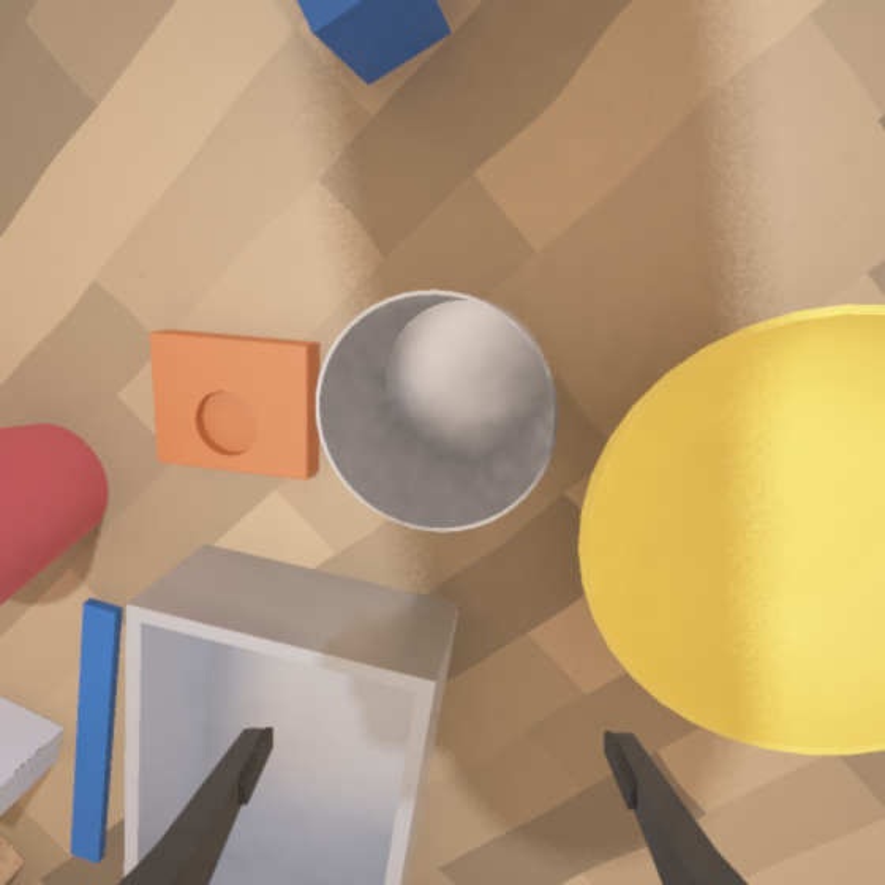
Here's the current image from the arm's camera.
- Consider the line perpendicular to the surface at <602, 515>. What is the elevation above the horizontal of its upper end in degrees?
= 32
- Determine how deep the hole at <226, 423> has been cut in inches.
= 0.3
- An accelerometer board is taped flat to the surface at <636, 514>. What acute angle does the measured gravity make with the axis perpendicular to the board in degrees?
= 37
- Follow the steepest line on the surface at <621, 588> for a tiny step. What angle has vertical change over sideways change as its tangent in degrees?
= 51
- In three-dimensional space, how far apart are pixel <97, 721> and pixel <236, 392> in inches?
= 8.8
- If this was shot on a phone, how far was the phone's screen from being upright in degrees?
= 72
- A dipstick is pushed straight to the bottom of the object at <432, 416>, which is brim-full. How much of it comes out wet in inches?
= 2.7
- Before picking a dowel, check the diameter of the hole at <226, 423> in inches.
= 1.2
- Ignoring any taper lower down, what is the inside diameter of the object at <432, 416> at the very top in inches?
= 3.1
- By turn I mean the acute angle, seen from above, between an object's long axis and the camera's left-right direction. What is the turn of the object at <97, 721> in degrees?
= 78
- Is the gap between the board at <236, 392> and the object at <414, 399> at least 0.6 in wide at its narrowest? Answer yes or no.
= Yes.
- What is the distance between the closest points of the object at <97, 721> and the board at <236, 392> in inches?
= 3.9
